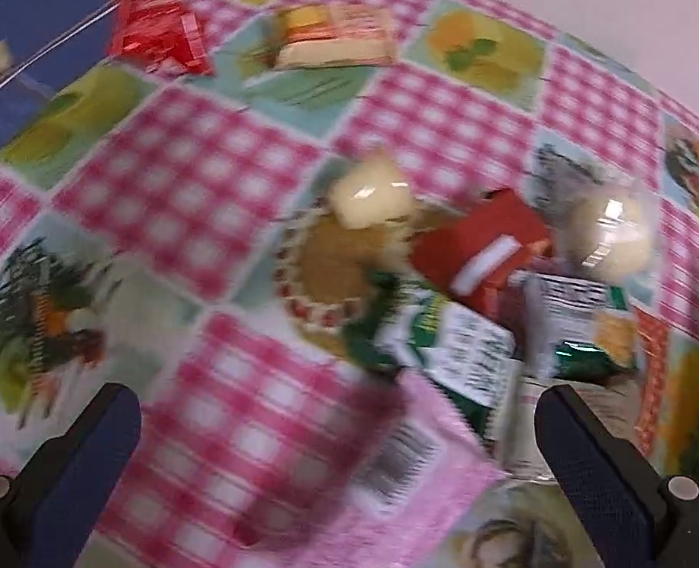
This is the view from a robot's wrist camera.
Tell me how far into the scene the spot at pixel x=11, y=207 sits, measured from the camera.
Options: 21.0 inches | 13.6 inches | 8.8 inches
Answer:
8.8 inches
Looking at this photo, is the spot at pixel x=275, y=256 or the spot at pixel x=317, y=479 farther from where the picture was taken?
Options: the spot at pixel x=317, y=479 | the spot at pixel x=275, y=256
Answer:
the spot at pixel x=275, y=256
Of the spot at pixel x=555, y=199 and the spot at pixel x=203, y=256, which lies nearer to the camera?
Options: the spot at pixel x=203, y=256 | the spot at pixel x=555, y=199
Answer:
the spot at pixel x=203, y=256
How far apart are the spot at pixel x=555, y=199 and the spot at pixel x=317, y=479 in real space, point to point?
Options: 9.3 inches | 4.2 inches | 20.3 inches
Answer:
9.3 inches
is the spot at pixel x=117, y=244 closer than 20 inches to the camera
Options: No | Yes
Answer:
Yes
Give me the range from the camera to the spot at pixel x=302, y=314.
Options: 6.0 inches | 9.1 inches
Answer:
9.1 inches
